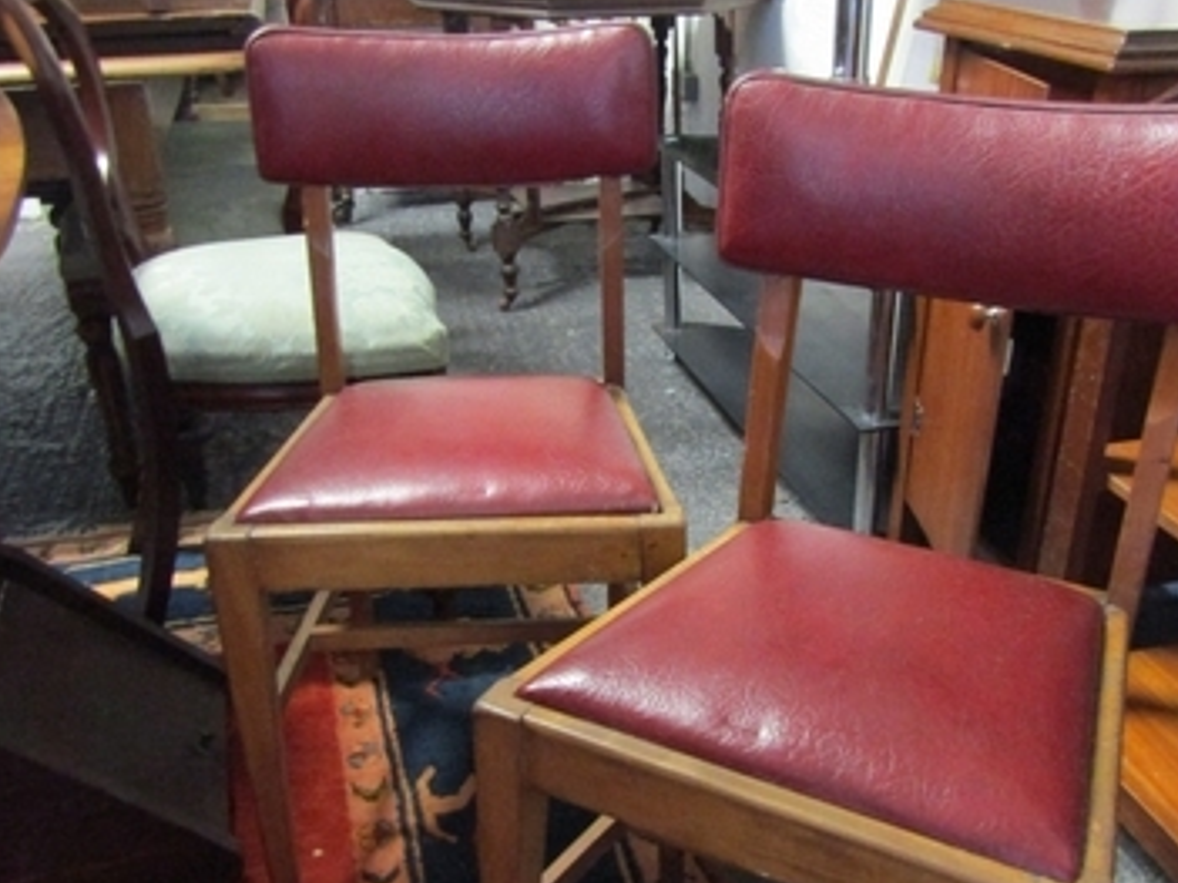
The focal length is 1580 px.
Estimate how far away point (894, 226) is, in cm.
131.0
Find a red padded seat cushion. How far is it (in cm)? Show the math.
Pixel: (864, 683)
Edge pixels: (595, 629), (1092, 730)
Apparent span = sqrt((1092 - 595)^2 + (730 - 629)^2) = 507 px
True span ≈ 38.5 cm
Depth = focal length * true span / apparent span = 1580 * 38.5 / 507 = 120.0 cm
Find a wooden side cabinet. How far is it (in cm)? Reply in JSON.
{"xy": [1048, 354], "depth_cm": 166.7}
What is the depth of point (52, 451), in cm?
247.7
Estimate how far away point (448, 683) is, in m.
1.903
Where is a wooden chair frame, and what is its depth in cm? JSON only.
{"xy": [122, 240], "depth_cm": 175.6}
